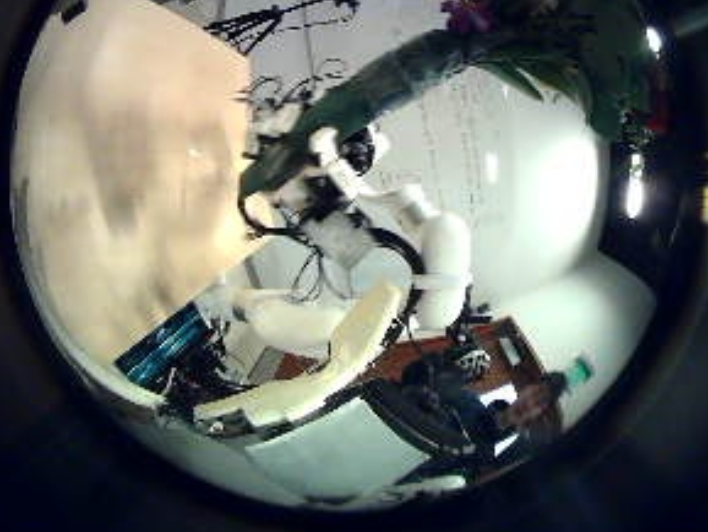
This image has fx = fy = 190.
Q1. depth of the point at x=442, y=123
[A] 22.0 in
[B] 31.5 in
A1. [B] 31.5 in

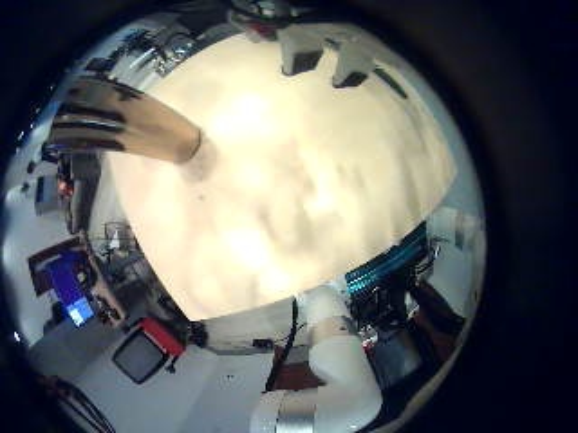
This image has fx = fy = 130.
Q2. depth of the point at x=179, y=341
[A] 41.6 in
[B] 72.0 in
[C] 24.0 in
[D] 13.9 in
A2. [A] 41.6 in

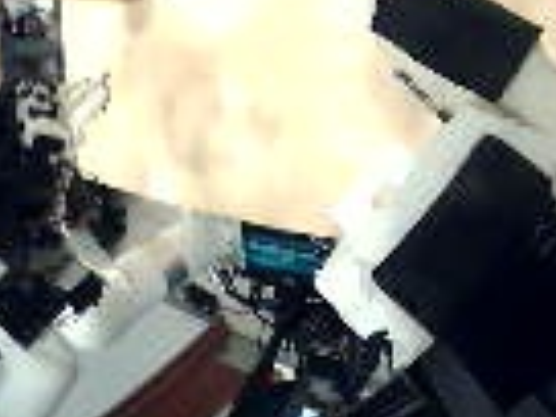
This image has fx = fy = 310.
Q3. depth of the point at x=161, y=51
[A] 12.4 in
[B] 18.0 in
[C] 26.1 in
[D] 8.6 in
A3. [B] 18.0 in

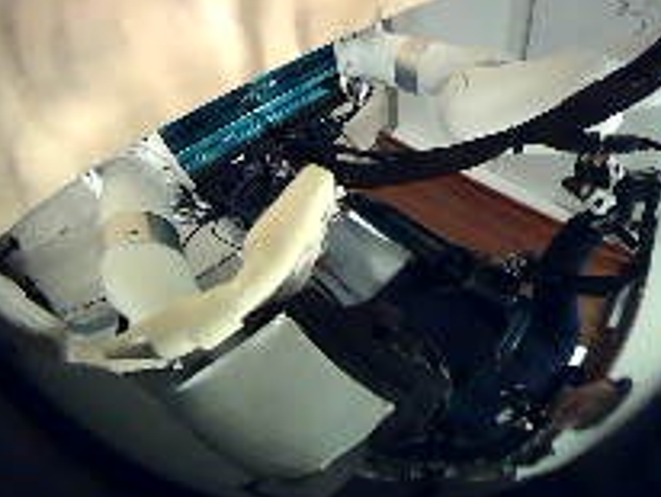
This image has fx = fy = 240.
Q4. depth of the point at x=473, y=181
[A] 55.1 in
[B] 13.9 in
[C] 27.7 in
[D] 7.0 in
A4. [A] 55.1 in

